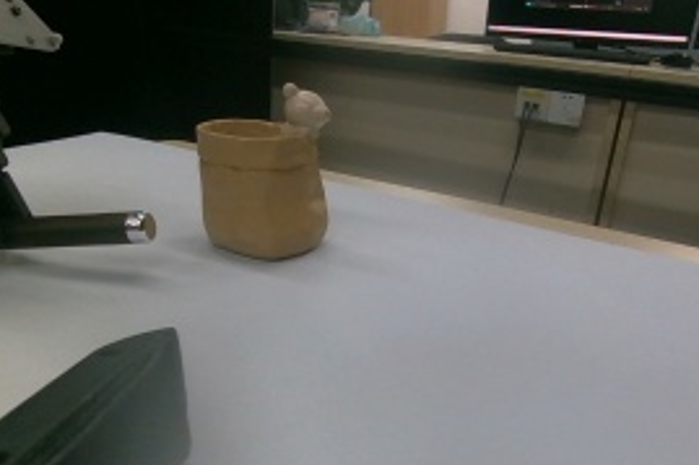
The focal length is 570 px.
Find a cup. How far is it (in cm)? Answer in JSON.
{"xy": [263, 196], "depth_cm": 34.8}
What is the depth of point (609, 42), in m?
1.656
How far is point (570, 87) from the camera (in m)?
1.388
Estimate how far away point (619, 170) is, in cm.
144.9
